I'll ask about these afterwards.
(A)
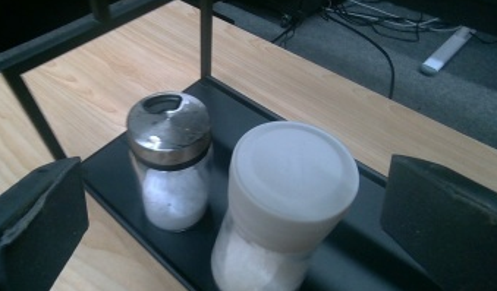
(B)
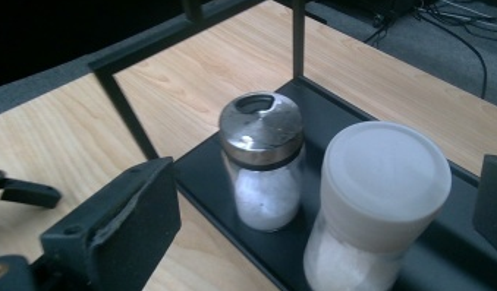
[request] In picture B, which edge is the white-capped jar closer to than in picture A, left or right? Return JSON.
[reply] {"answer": "right"}
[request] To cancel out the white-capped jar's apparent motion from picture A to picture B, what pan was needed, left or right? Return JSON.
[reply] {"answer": "right"}
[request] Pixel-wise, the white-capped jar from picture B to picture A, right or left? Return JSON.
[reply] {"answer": "left"}
